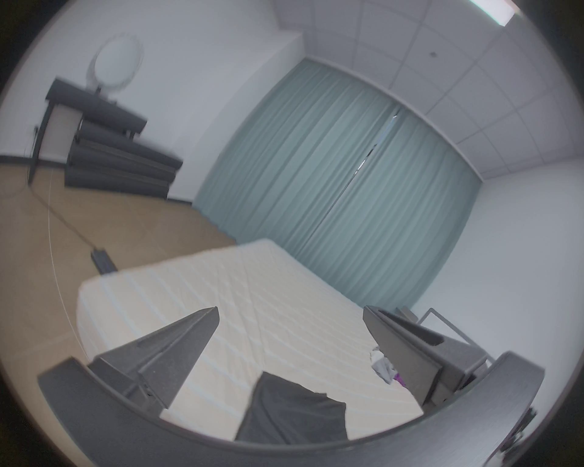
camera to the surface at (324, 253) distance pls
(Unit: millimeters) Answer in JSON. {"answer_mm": 1822}
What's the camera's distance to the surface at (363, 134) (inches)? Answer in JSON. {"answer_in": 63.9}
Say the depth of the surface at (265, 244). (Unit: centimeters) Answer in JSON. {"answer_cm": 134.9}
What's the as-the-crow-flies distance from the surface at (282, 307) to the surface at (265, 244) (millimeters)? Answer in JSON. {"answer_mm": 723}
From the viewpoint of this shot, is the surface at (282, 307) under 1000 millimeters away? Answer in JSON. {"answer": true}
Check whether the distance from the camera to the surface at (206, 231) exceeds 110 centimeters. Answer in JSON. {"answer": true}
